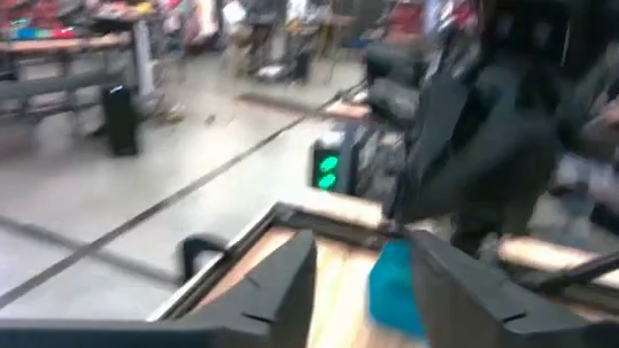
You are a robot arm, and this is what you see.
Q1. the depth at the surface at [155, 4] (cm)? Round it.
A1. 410 cm

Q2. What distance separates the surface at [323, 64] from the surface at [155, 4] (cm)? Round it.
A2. 231 cm

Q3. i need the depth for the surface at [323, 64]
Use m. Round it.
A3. 5.48 m

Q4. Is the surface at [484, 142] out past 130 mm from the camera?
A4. yes

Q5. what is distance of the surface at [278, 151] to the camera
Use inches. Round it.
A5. 138 in

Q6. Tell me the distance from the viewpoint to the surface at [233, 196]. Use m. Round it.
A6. 2.63 m

